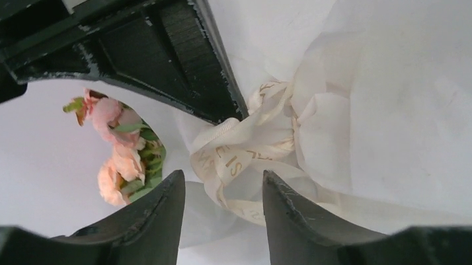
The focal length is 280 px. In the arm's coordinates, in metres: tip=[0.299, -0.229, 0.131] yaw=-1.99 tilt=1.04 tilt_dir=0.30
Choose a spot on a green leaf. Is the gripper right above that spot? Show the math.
Green leaf: at (124, 128)
Spot straight below the gripper: (296, 158)
Gap right in the picture ~ -0.216 m
Gap up in the picture ~ 0.004 m
Picture right, in the arm's axes = (cos(yaw), sin(yaw)) = (cos(-1.99), sin(-1.99)) = (-0.407, -0.913)
Picture up, in the arm's axes = (-sin(yaw), cos(yaw)) = (0.913, -0.407)
Move = gap right * picture right + gap up * picture up = -0.216 * (-0.407, -0.913) + 0.004 * (0.913, -0.407) = (0.092, 0.196) m
Target = tip + move = (0.299, -0.229) + (0.092, 0.196) = (0.391, -0.033) m
Distance to move = sqrt(0.092**2 + 0.196**2) = 0.217 m
Lined up (within 0.02 m)? 0.217 >= 0.02, so no
